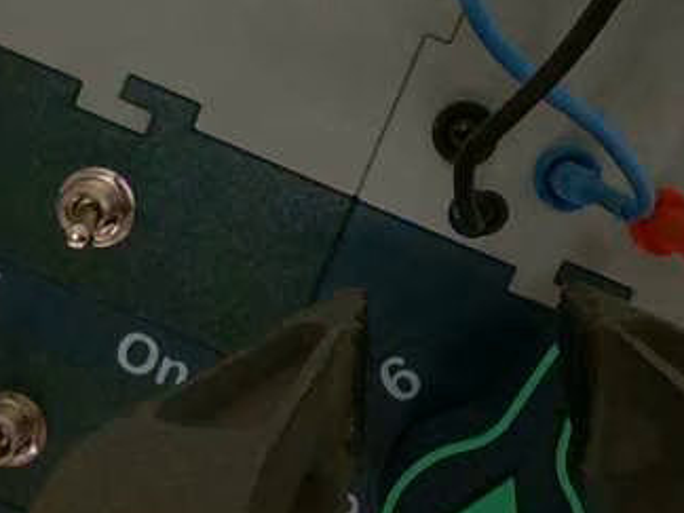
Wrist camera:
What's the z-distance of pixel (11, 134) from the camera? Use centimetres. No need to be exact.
It's 19 cm away.
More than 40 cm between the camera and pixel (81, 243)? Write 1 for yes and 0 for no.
0
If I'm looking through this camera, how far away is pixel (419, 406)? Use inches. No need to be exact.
Looks like 8 in.
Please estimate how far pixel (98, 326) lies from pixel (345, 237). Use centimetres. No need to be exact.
They're about 6 cm apart.
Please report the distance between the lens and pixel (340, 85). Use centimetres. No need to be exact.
Somewhere near 18 cm.
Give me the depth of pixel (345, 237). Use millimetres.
That's 189 mm.
